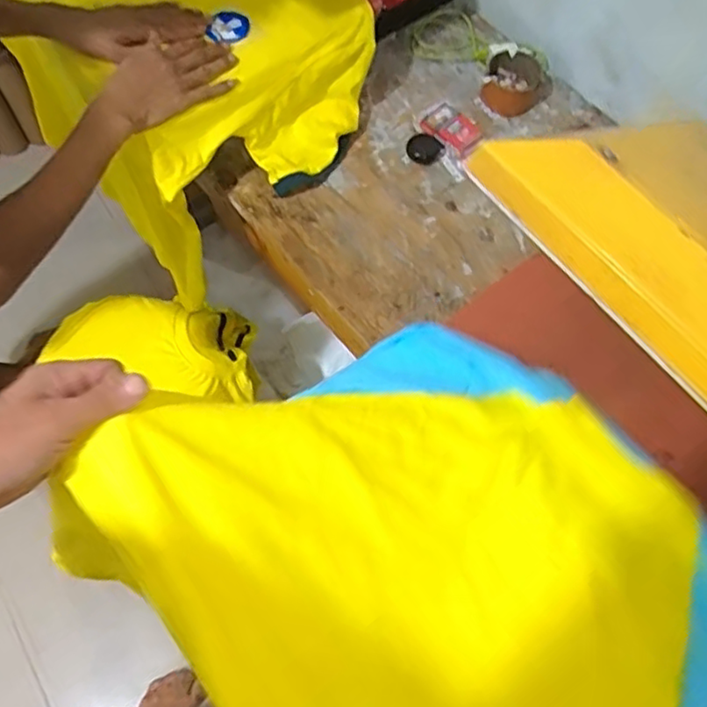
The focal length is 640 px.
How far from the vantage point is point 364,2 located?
33.78 inches

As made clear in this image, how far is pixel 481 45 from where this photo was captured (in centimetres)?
101.7

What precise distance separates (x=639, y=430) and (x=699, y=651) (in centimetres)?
19.9

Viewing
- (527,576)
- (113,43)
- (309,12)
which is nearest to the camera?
(527,576)

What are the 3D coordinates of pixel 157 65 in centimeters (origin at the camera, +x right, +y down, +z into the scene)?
(-22.3, -32.7, 72.2)

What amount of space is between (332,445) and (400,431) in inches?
2.54

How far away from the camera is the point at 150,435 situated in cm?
43.4

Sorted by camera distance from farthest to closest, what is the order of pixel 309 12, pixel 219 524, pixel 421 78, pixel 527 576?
pixel 421 78 > pixel 309 12 > pixel 527 576 > pixel 219 524

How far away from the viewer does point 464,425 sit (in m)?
0.568

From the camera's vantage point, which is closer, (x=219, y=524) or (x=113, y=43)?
(x=219, y=524)

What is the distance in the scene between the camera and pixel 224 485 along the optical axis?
1.563 feet

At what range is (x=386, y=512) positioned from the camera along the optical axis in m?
0.530

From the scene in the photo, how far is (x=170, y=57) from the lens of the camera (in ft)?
2.489

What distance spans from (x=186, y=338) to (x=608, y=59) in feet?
2.504

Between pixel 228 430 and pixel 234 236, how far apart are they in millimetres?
1428

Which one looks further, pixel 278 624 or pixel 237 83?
pixel 237 83

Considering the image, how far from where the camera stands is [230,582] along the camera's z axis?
1.597ft

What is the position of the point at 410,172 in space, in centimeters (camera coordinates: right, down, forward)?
(8.2, -25.8, 90.5)

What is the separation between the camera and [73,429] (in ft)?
1.314

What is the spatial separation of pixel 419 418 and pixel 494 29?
77.5cm

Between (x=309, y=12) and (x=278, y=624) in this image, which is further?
(x=309, y=12)

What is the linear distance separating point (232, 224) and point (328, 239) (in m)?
1.011

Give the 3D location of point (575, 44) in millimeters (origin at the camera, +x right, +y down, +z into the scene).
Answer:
(322, -447, 919)
